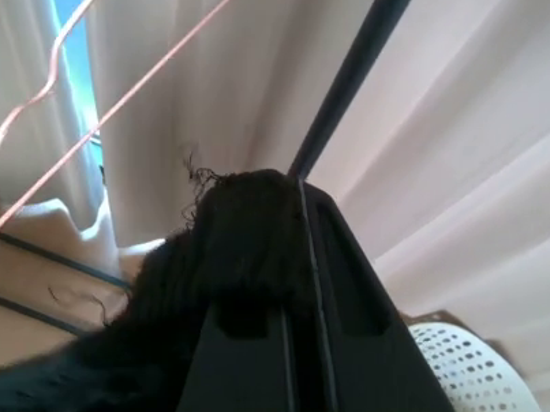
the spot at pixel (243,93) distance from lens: 26 inches
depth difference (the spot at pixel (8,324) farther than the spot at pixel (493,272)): 10 inches
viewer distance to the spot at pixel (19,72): 33 inches
